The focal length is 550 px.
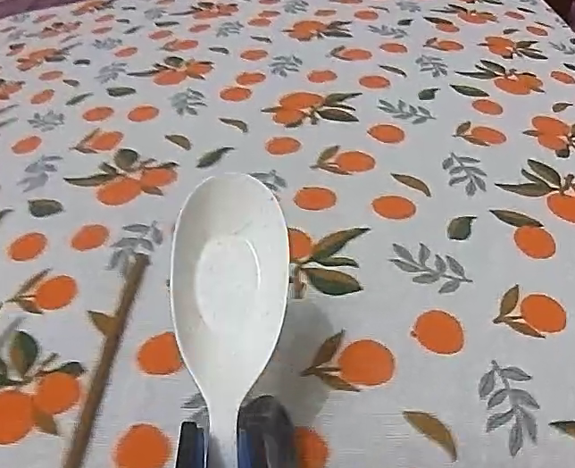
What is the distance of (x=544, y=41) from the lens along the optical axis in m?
0.438

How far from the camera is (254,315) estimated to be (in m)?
0.140

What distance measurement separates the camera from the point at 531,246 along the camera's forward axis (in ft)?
0.807

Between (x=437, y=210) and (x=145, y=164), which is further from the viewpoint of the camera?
(x=145, y=164)

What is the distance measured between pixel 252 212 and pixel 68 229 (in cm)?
15.7

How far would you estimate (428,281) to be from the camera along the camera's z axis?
0.232 metres

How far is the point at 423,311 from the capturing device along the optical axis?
0.220 metres

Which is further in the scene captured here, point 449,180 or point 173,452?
point 449,180

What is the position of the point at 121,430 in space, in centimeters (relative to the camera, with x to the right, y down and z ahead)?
(-5.9, 7.0, 18.3)

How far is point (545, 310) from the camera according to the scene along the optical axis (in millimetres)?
217

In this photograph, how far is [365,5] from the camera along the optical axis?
49.8cm

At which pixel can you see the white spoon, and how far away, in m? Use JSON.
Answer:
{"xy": [229, 286], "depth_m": 0.142}

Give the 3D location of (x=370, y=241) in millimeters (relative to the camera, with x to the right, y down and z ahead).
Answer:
(38, 3, 251)

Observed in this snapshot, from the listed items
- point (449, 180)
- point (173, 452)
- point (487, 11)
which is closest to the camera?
point (173, 452)

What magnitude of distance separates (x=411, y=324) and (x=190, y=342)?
107 millimetres

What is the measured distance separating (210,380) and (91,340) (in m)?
0.104

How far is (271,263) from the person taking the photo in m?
0.146

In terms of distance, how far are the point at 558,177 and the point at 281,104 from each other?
177mm
